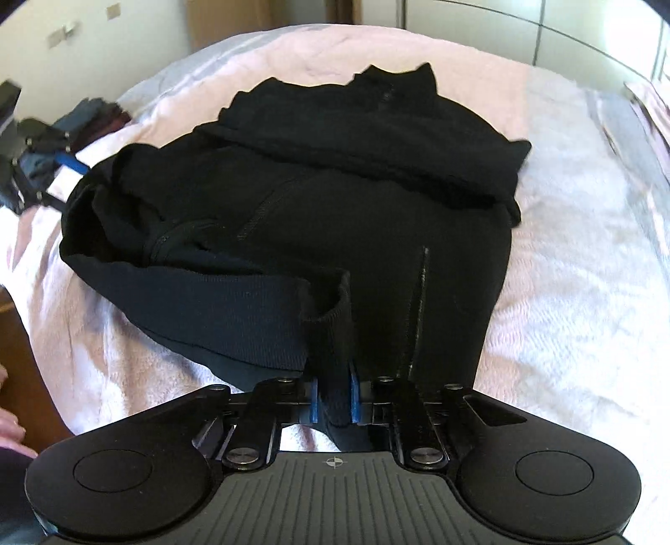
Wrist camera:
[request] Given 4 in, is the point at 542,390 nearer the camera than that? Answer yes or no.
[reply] no
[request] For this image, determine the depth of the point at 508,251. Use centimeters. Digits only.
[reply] 24.7
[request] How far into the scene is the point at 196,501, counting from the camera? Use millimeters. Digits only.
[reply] 42
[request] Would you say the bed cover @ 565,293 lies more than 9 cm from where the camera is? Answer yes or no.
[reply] yes
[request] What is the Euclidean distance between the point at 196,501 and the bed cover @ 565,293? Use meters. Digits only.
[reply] 0.285
